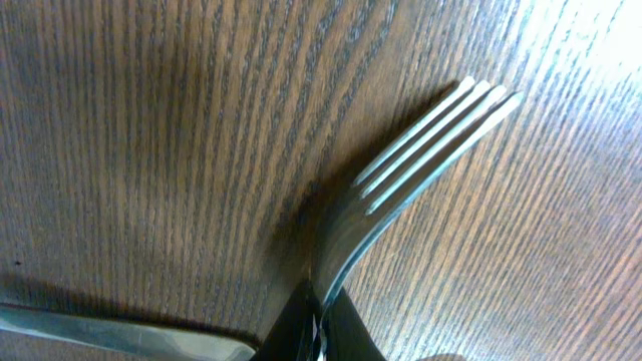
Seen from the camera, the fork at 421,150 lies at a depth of 8.0 cm.
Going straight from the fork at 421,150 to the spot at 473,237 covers 2.9 cm.
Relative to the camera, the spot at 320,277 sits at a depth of 9.0 cm.
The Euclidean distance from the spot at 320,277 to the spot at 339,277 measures 0.5 cm.
